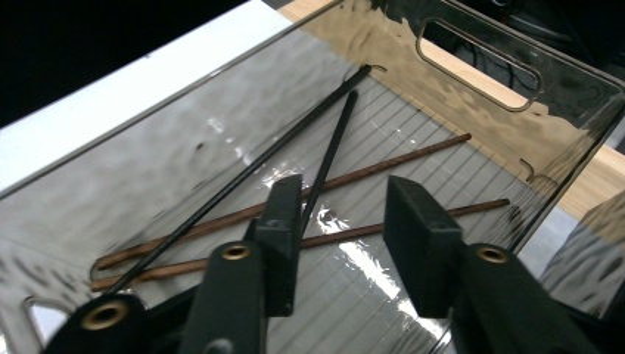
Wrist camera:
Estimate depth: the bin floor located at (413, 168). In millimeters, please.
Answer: 215 millimeters
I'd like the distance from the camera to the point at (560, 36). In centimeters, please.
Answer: 115.5 centimeters
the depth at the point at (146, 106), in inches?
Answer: 9.9 inches
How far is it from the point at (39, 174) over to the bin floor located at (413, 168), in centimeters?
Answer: 20.1 centimeters
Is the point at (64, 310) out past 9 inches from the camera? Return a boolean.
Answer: False
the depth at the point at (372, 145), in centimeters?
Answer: 22.6 centimeters
